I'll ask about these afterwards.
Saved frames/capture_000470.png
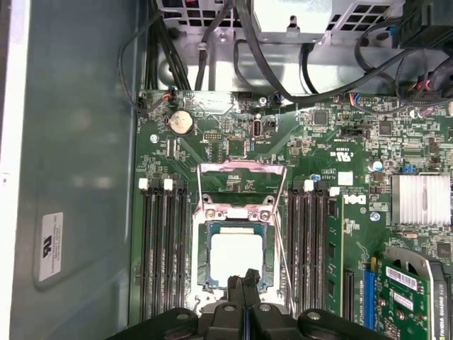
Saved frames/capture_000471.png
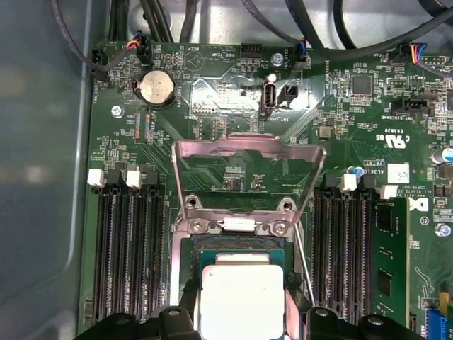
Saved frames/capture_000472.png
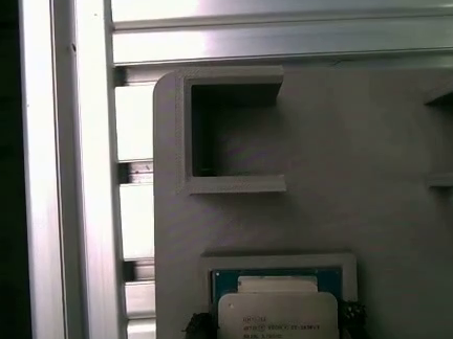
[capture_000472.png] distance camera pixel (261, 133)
Its depth is about 6.5 in.
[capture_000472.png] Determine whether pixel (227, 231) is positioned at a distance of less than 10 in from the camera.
Yes
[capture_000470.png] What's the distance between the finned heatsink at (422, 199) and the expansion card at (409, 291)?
Straight line: 3.5 in.
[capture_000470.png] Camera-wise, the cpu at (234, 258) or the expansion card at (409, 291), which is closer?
The expansion card.
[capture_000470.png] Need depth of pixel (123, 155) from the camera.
I'd estimate 9.0 in.
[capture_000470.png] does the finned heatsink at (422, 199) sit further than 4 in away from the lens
Yes
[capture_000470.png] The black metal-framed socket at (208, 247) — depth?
It's about 9.4 in away.
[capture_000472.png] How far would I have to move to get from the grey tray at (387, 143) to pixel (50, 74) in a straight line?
Estimated: 5.4 in.
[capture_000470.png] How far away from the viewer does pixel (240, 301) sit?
Approximately 5.0 in.
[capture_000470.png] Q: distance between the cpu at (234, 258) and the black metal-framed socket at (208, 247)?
My estimate is 0.9 in.
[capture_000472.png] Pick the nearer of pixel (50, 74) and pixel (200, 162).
Pixel (200, 162) is in front.
